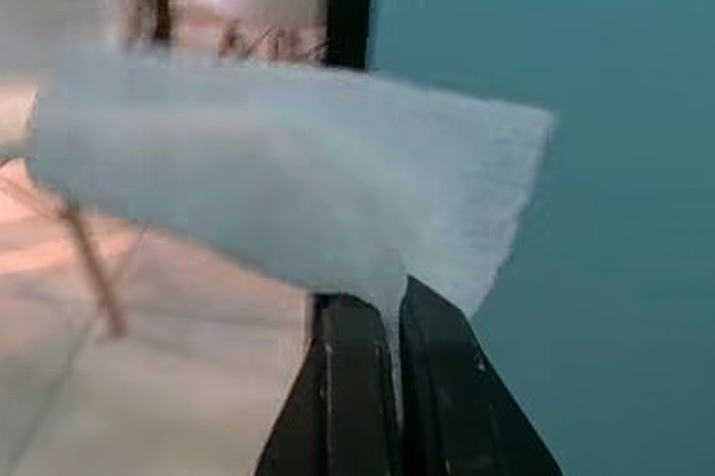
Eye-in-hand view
longest side of the thin white tissue sheet at (273, 166): 8.7 cm
